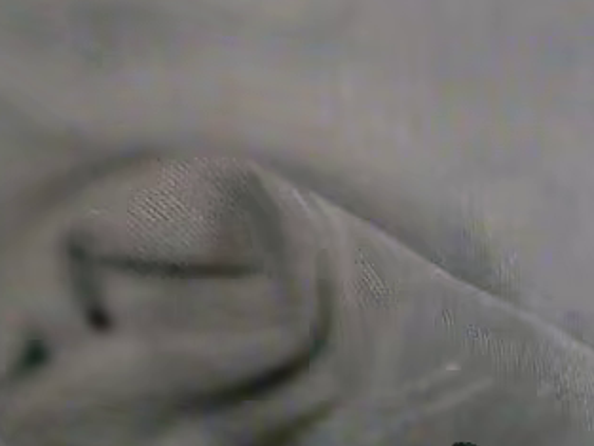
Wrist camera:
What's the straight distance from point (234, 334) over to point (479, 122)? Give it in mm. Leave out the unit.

75

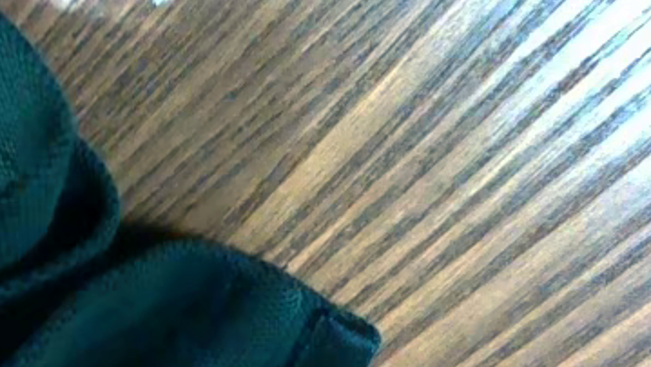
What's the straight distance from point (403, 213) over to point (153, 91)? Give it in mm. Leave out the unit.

37

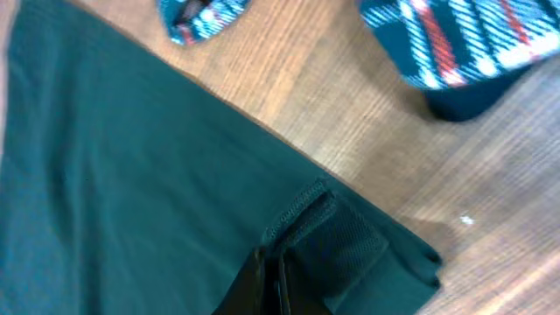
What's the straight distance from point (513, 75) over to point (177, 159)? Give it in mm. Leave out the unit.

166

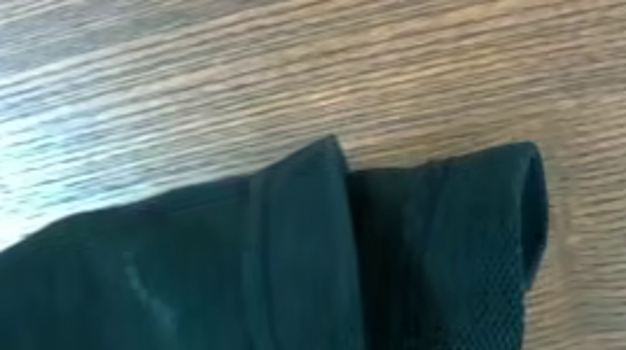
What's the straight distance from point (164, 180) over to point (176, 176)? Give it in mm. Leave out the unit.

4

